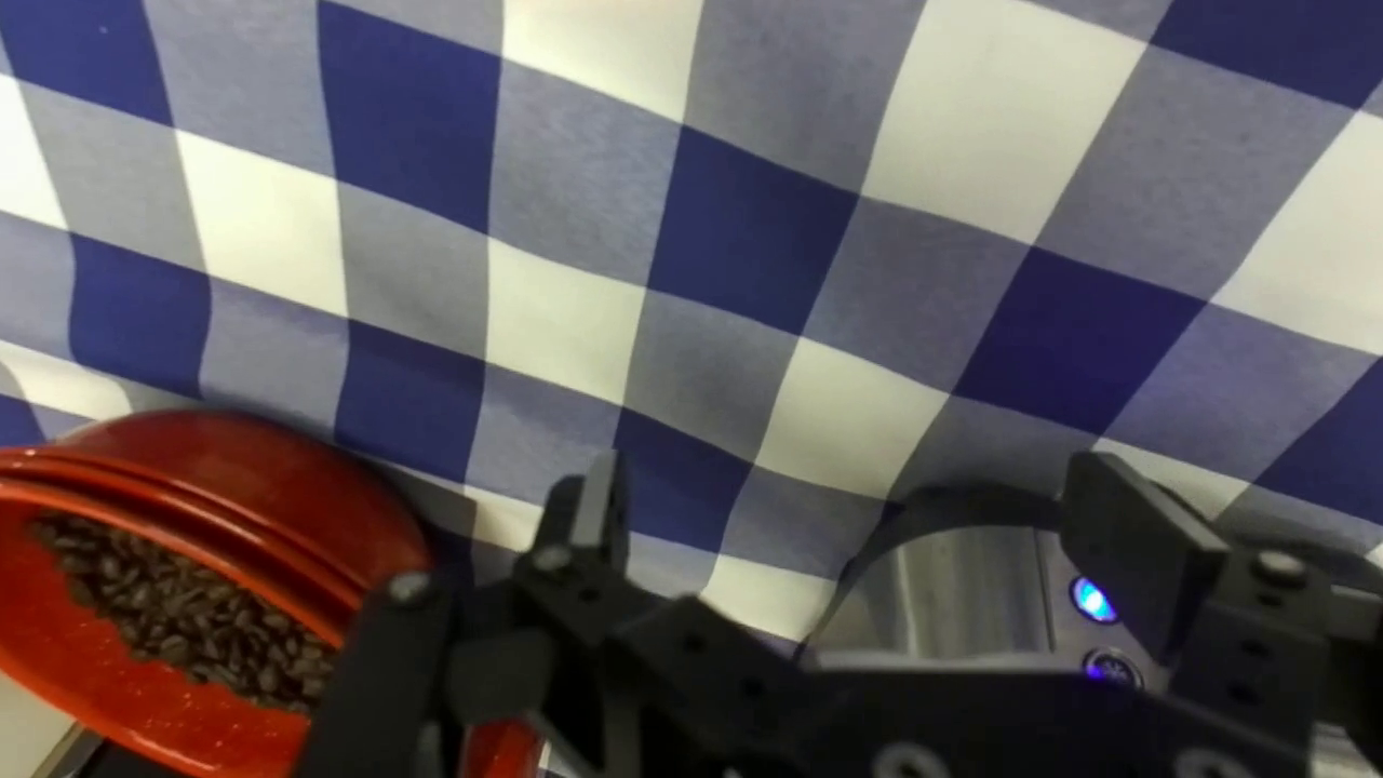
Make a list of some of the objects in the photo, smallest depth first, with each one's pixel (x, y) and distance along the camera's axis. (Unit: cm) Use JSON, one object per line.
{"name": "blue checkered tablecloth", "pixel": [809, 265], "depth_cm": 18.0}
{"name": "red bowl", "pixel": [284, 515], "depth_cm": 19.9}
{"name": "coffee beans", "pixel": [170, 608], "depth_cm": 26.8}

